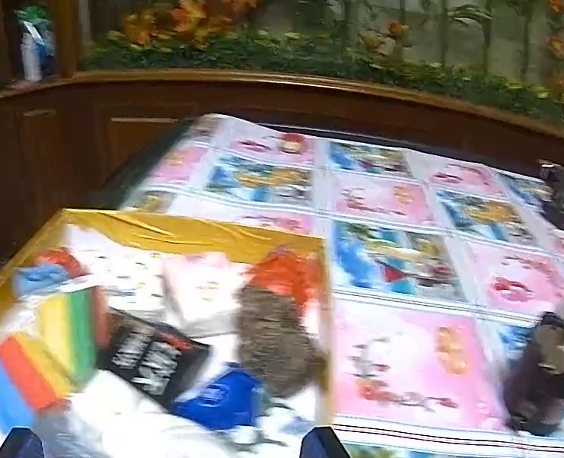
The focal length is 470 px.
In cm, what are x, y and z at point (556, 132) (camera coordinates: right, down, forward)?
(92.5, -35.2, 135.2)

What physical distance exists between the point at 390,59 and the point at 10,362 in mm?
1428

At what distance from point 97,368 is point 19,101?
140.9cm

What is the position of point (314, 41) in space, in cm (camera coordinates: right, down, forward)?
(12.7, -59.4, 141.0)

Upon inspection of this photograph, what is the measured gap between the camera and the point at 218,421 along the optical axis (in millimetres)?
225

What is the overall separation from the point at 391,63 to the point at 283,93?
0.367 meters

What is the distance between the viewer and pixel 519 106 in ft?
4.586

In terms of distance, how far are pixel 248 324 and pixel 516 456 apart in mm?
203

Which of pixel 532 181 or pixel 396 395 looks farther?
pixel 532 181

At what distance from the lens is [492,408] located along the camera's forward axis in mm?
294

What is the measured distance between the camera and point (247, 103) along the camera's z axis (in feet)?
4.628

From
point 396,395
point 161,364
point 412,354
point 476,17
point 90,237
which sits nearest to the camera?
point 161,364

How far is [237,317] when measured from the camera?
30.7 centimetres

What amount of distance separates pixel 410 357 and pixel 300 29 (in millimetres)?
1283

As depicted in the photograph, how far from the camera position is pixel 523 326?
0.383 meters

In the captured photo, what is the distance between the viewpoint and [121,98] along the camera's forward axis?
4.649ft

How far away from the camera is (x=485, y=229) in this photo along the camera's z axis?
0.547 m

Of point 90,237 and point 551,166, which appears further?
point 551,166

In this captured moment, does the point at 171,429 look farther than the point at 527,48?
No

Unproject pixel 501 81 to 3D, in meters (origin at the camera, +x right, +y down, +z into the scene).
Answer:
(0.754, -0.514, 1.408)

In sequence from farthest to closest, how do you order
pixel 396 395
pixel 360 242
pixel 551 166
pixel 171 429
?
1. pixel 551 166
2. pixel 360 242
3. pixel 396 395
4. pixel 171 429

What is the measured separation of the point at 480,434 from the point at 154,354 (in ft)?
0.716

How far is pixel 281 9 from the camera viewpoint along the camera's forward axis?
135.4 cm
